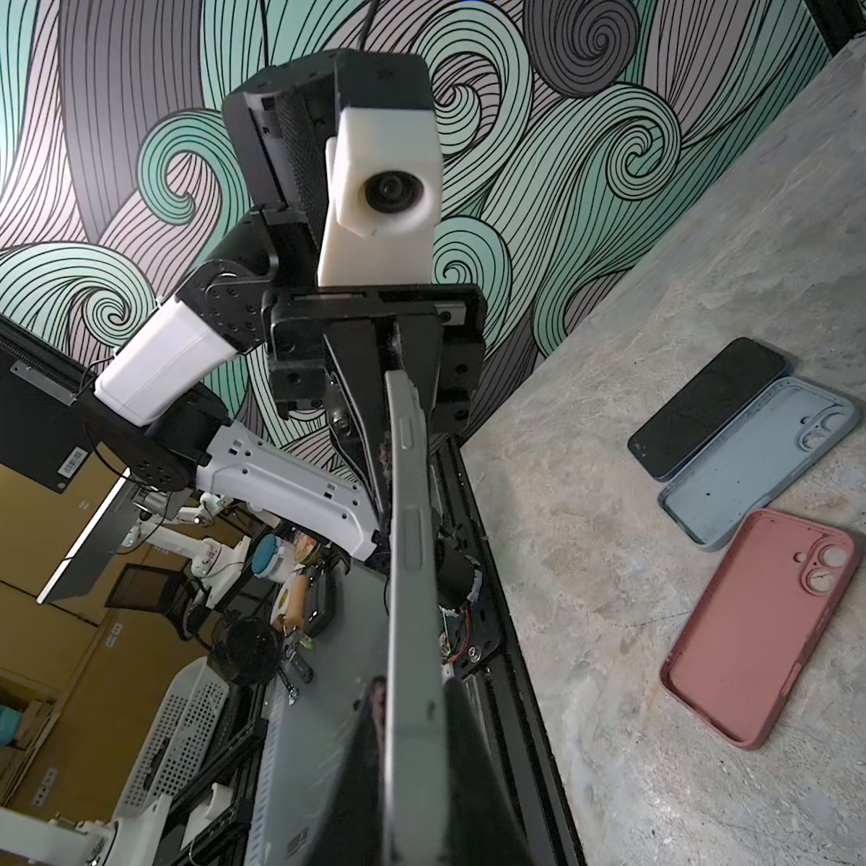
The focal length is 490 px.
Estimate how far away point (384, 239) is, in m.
0.179
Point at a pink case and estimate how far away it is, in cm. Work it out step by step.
Location: (753, 629)
Opposite edges: (704, 720), (810, 521)
Size in the image = √((810 - 704)² + (720 - 521)²) = 225 px
Real size ≈ 15.2 cm
Distance = focal length × real size / size in the image = 490 × 15.2 / 225 = 33.1 cm
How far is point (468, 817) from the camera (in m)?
0.065
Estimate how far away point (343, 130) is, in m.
0.149
